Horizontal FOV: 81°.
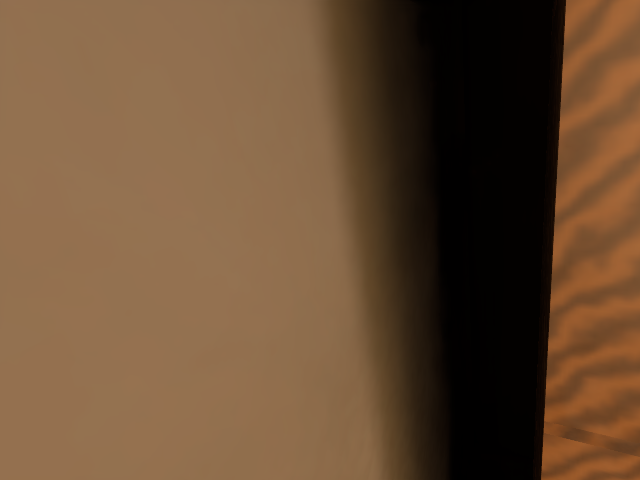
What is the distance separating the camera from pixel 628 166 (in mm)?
306

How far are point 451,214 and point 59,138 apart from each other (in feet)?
3.351

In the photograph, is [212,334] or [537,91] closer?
[212,334]

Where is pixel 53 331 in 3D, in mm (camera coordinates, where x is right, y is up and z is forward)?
(-139, -48, 195)

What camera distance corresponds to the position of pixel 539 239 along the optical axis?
123.6cm

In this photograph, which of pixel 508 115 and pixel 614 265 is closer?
pixel 614 265

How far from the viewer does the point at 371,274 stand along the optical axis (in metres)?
0.569

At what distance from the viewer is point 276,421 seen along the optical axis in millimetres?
369

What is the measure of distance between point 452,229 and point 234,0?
36.69 inches

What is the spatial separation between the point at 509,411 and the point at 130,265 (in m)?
1.709

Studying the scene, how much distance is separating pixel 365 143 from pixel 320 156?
0.133 meters

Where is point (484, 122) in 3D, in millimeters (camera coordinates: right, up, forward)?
(524, 374, 1190)

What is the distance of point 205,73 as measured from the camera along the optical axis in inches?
10.93

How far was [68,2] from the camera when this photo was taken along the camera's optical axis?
0.197 m

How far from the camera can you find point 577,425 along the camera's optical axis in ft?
1.336

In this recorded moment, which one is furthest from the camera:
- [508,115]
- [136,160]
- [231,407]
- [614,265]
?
[508,115]

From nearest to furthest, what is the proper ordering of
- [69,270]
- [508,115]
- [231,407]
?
[69,270] < [231,407] < [508,115]

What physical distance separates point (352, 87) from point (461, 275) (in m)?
0.932

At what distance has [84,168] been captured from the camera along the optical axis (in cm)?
20.6

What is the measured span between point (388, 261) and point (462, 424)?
41.79 inches

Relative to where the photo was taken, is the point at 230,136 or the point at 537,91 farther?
the point at 537,91

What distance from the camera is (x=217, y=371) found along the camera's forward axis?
29.8cm

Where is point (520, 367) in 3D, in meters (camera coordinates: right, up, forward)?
(0.767, -0.488, 1.430)
